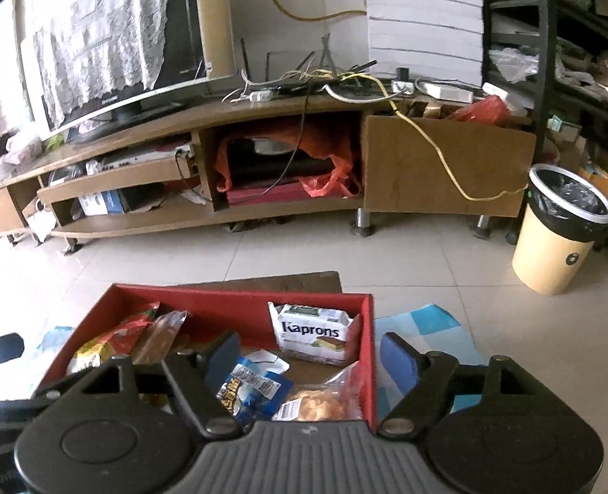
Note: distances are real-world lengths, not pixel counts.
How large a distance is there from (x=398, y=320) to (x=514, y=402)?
0.269m

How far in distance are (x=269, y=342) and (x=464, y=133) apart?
0.573 meters

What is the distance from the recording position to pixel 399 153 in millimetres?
605

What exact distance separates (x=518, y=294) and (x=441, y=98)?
0.526 metres

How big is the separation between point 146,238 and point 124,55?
62.9 centimetres

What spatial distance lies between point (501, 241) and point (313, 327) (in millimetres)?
805

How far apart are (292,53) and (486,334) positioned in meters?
0.968

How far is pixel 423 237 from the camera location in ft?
2.699

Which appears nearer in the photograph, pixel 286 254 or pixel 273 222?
pixel 286 254

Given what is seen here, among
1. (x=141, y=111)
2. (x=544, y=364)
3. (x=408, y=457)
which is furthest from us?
(x=141, y=111)

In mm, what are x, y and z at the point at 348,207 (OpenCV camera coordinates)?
(111, -102, 755)

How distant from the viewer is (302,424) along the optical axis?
0.055m

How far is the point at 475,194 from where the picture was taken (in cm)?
62.5

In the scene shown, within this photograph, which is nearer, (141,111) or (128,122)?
(128,122)

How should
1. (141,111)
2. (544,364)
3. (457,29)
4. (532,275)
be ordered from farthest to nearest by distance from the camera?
(141,111)
(457,29)
(532,275)
(544,364)

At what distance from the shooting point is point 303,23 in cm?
76.8

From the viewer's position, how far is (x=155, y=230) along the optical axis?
79.3cm

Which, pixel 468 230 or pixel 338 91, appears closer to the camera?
pixel 338 91

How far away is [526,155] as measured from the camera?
0.547m

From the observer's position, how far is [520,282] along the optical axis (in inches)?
25.34

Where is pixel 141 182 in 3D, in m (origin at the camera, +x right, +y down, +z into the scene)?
(-0.419, -0.172, 0.686)

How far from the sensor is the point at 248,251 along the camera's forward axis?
83.4 centimetres

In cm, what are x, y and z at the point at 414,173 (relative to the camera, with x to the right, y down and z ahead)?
(24.3, -16.6, 62.7)
